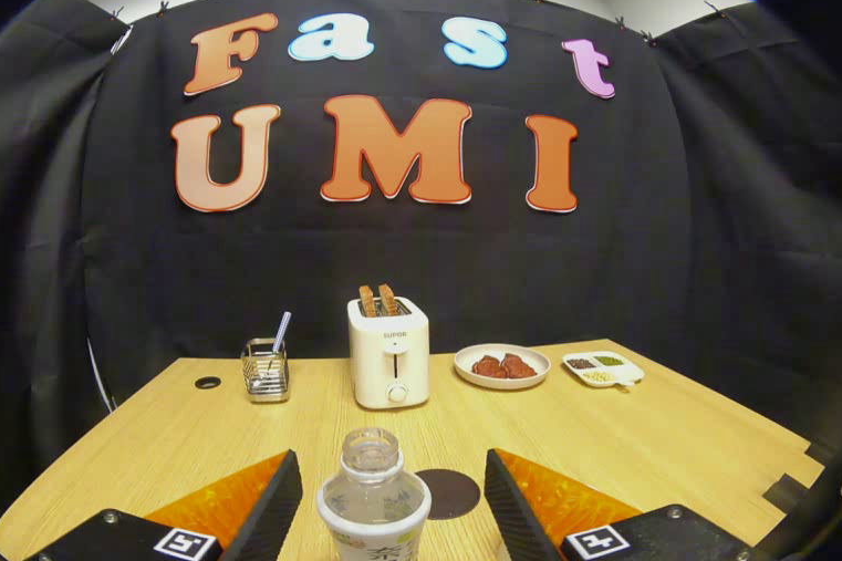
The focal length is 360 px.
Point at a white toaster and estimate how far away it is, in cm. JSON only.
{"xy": [388, 369], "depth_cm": 50.2}
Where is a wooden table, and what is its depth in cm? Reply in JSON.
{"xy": [663, 438], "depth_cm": 38.1}
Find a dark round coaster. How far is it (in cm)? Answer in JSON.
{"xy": [450, 494], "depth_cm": 34.5}
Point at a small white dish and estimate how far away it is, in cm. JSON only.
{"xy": [601, 371], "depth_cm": 61.0}
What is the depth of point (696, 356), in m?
0.84
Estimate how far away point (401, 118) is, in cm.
71.7
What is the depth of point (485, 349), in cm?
72.2
